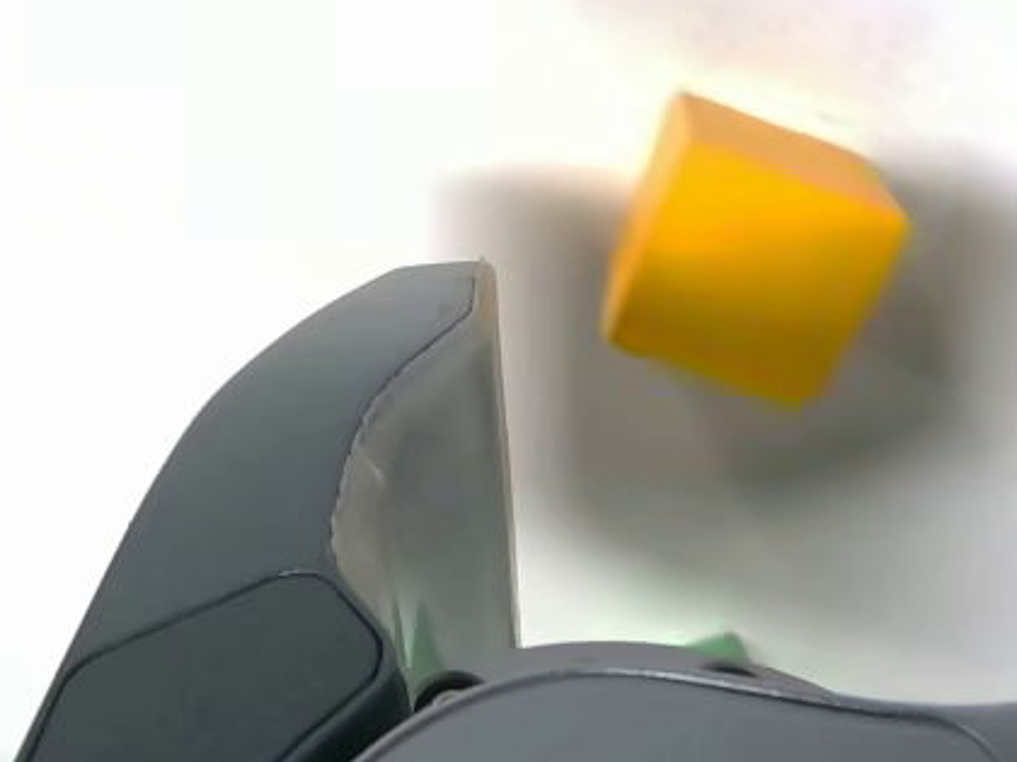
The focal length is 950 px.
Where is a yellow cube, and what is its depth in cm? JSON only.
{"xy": [763, 235], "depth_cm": 15.8}
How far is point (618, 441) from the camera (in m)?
0.226
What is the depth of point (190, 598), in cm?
7.4
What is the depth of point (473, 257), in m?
0.209
